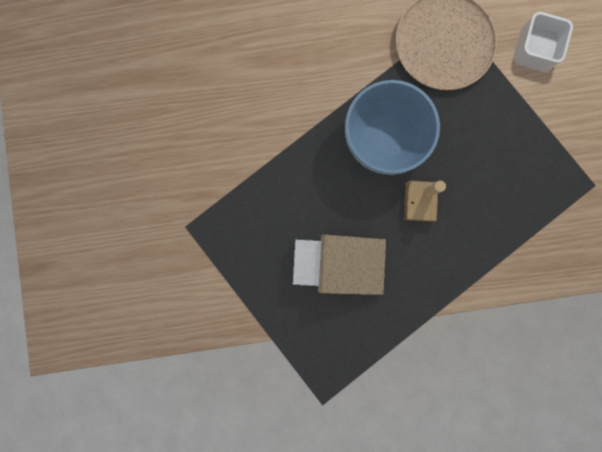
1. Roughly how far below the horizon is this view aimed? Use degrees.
Roughly 87 deg.
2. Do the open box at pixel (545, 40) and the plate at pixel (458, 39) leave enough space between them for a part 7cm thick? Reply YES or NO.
NO.
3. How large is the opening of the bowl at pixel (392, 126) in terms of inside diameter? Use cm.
Roughly 15cm.
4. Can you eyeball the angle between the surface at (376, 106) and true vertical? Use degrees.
Roughly 39 deg.
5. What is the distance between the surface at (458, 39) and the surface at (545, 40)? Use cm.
Roughly 16cm.
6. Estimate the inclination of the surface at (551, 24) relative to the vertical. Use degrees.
Roughly 0 deg.
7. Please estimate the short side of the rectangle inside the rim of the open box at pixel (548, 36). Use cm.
Roughly 7cm.
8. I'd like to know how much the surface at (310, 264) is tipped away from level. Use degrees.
Roughly 0 deg.
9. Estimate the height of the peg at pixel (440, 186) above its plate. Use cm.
Roughly 6cm.
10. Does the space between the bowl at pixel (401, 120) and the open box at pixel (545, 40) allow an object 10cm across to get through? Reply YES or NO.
YES.
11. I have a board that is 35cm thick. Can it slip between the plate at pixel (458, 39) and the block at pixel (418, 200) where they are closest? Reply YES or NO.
NO.
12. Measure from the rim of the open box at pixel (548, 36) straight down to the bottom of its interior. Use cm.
Roughly 4cm.
